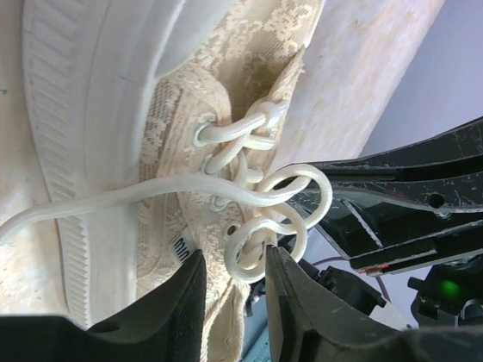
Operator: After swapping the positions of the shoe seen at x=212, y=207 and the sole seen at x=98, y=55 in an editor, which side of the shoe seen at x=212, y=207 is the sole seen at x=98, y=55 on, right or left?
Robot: right
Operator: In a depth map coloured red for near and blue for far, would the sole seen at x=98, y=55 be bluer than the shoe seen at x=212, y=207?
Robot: no
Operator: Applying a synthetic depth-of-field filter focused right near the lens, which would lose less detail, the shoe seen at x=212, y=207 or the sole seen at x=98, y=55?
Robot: the sole
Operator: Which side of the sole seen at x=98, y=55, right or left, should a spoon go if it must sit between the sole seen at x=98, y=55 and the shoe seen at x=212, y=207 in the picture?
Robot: right
